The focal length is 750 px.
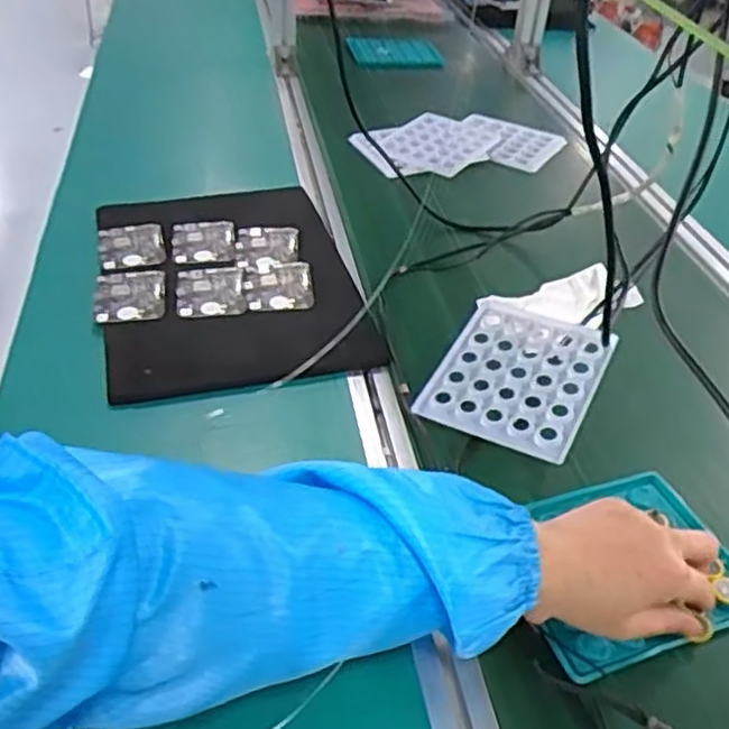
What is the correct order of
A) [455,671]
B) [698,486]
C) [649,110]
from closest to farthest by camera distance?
1. [455,671]
2. [698,486]
3. [649,110]

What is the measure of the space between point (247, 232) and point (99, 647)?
23.22 inches

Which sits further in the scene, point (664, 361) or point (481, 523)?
point (664, 361)

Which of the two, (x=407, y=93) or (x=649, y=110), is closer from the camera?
(x=649, y=110)

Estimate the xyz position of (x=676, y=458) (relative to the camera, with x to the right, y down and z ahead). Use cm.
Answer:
(29.6, 8.9, 70.6)

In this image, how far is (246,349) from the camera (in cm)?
69.6

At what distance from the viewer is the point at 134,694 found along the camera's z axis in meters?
0.378

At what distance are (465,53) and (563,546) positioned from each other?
54.79 inches

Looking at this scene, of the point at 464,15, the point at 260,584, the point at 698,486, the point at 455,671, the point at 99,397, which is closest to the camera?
the point at 260,584

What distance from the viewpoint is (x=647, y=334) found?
29.04 inches

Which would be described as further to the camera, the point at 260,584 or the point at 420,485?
the point at 420,485

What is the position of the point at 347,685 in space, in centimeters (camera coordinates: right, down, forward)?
(-1.0, 19.1, 44.4)

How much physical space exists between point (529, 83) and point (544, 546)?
3.851 ft

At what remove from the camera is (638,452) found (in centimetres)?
67.6

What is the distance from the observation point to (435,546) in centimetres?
40.2

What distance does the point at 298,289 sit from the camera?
0.776 m

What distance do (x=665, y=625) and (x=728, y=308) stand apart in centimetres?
42.1

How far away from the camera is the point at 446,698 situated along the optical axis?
0.457 m

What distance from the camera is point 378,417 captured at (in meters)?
0.669

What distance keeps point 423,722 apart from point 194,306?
1.505 feet

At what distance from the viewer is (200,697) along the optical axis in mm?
387

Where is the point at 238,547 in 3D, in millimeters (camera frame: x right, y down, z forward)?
(-62, 90, 365)

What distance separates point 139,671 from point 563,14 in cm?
185.0
